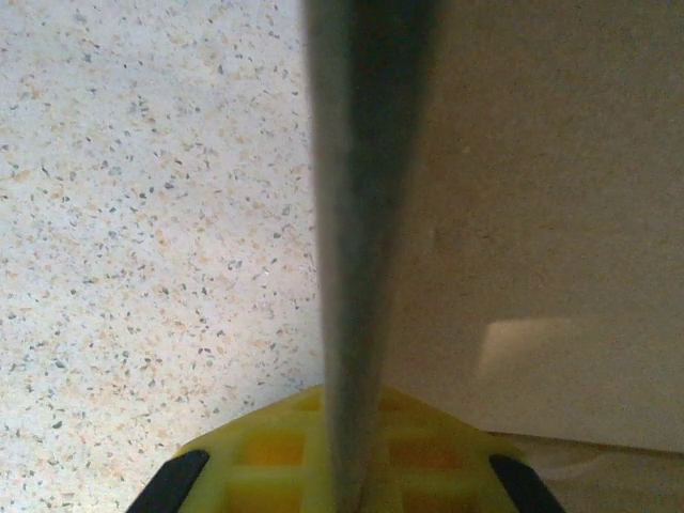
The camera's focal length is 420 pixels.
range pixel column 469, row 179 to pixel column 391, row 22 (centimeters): 6
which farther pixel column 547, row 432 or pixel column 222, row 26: pixel column 222, row 26
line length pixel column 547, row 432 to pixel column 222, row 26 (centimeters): 22
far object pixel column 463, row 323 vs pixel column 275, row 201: pixel column 275, row 201
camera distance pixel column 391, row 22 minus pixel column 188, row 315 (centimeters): -6
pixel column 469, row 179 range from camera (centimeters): 14
